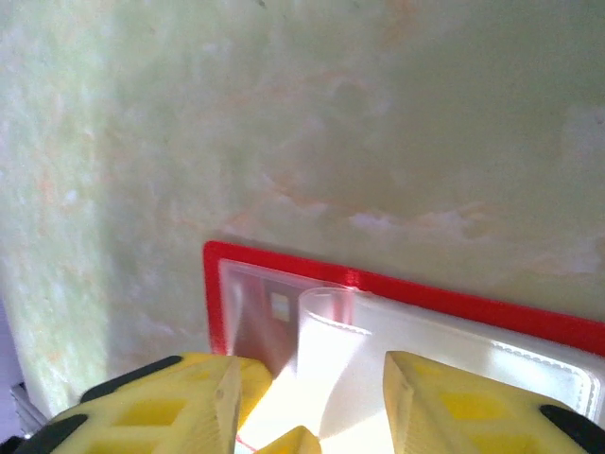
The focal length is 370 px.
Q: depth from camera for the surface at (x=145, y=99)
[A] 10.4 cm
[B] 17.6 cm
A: B
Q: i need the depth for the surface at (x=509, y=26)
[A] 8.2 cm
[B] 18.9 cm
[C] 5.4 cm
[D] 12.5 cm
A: A
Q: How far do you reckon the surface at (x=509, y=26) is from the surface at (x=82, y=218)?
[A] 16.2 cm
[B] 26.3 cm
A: B
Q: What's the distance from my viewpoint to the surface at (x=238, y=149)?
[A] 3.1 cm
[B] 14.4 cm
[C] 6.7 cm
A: B
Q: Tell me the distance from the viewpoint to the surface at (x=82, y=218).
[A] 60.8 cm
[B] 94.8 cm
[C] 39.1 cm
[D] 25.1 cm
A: D
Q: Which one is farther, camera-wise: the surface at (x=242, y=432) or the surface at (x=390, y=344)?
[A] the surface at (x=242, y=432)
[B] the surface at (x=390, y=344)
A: A
